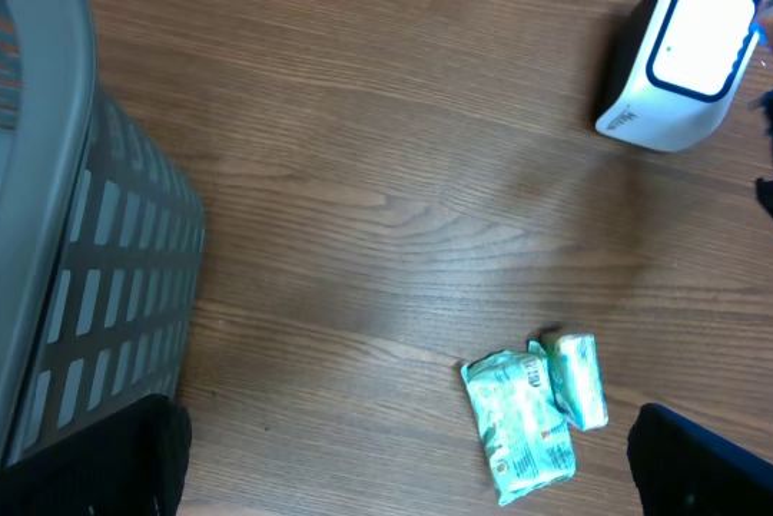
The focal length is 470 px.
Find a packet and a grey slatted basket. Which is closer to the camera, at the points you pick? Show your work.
Packet: pixel (521, 423), depth ≈ 38.6 cm
Grey slatted basket: pixel (53, 353), depth ≈ 16.2 cm
Depths: 16.2 < 38.6
Closer to the camera: grey slatted basket
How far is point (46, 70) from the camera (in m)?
0.130
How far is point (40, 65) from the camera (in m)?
0.129
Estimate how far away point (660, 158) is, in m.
0.437
